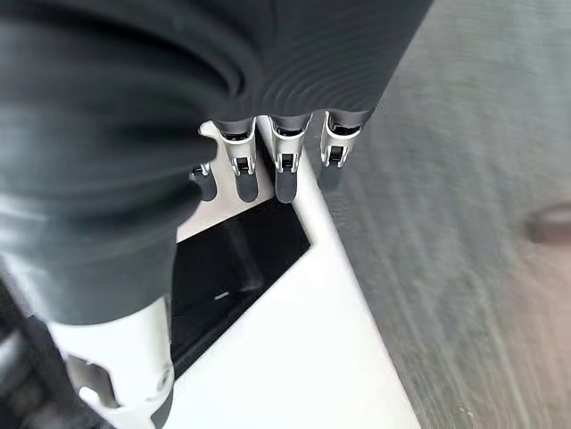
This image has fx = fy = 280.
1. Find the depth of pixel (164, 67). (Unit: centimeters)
4.8 centimeters
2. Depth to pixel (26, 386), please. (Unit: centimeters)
20.0 centimeters
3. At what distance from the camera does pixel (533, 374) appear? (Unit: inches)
25.6 inches
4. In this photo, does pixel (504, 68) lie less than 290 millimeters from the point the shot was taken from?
No
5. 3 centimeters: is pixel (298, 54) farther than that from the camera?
Yes
